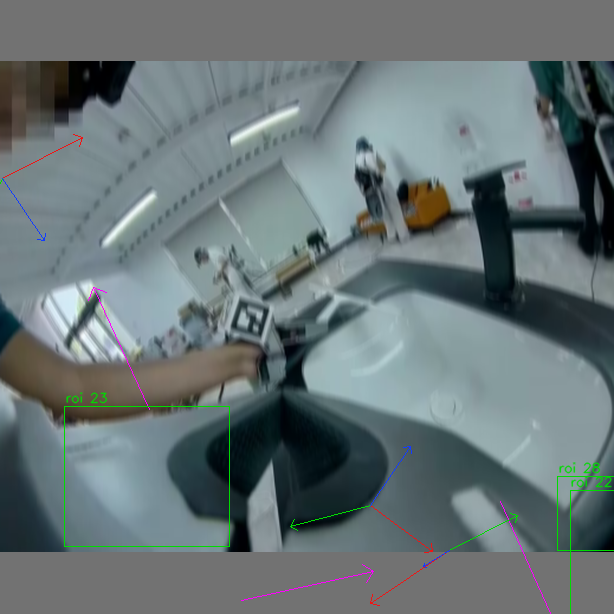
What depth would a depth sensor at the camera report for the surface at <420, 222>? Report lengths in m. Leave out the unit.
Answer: 2.29
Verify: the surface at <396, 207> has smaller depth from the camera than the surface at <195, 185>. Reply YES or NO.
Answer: YES
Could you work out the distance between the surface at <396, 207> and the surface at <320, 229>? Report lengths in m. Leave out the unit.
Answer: 2.22
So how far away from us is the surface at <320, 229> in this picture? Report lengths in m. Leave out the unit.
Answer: 4.35
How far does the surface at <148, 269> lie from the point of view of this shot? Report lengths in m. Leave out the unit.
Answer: 3.34
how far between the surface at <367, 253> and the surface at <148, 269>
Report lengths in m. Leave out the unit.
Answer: 4.97
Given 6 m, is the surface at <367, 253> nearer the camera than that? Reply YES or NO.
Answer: YES
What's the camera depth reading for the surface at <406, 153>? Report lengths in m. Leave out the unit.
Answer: 2.22
